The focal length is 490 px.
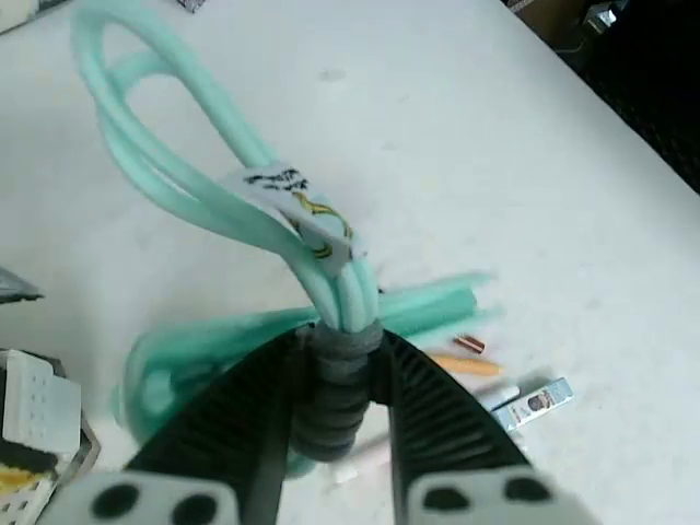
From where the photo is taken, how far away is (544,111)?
17.40 inches

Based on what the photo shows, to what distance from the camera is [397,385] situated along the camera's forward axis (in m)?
0.111

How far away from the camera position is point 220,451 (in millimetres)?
87

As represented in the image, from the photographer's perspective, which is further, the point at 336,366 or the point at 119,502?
the point at 336,366

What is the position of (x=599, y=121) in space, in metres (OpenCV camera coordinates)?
(0.217, -0.127, 0.447)

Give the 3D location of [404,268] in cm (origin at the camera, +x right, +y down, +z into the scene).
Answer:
(3.3, 0.5, 37.1)

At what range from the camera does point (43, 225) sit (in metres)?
0.338

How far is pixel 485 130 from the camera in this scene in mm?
425

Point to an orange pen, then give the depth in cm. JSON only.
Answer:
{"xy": [466, 361], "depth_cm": 35.4}

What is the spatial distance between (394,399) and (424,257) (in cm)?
27.5

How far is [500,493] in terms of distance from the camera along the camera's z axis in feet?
0.258

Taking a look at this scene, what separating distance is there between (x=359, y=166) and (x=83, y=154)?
203mm

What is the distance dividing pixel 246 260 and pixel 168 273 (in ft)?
0.173

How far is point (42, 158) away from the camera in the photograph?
35.3 cm

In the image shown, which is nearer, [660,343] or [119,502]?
[119,502]

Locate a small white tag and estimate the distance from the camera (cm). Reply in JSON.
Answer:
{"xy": [292, 206], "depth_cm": 11.4}

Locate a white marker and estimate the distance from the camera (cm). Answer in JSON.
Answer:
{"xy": [531, 404], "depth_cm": 34.1}

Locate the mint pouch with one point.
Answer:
(208, 350)

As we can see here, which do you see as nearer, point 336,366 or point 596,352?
point 336,366

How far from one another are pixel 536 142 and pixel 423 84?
0.361 feet

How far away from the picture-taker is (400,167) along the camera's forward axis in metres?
0.399
